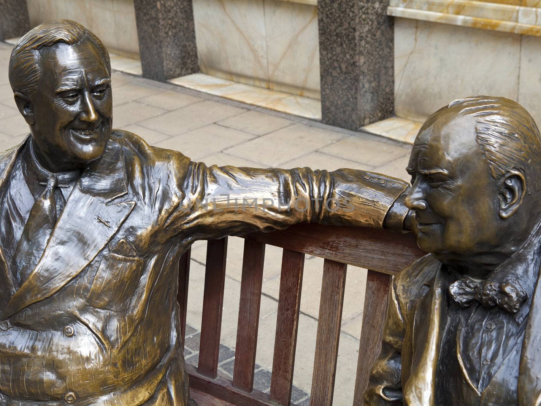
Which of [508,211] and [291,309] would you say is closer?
[508,211]

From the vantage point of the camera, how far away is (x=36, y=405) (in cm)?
236

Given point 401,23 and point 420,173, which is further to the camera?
point 401,23

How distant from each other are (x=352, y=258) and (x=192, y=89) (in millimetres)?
5648

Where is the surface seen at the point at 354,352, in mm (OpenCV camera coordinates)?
(404, 720, 3804)

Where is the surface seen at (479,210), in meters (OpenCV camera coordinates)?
(0.43, 0.01, 1.62)

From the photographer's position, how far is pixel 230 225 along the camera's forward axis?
2.44 meters

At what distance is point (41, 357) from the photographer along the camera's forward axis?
231cm

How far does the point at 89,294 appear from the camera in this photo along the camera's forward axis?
2325 millimetres

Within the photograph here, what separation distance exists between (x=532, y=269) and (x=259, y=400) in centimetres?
140

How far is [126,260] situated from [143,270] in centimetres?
7

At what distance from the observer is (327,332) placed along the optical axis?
8.60 feet

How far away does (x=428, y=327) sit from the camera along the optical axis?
5.85 ft

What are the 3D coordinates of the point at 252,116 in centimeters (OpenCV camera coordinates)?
(-16, -77, 702)

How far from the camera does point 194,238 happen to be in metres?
2.49

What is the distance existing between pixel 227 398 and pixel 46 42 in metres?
1.46

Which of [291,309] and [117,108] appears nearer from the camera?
[291,309]

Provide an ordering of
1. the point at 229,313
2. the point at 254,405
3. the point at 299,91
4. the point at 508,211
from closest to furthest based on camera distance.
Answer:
1. the point at 508,211
2. the point at 254,405
3. the point at 229,313
4. the point at 299,91

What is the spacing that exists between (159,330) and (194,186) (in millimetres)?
464

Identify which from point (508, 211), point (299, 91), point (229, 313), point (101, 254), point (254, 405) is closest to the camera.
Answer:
point (508, 211)

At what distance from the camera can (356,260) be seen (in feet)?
8.20

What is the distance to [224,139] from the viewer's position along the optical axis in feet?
21.2

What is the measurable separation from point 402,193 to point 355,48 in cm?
399
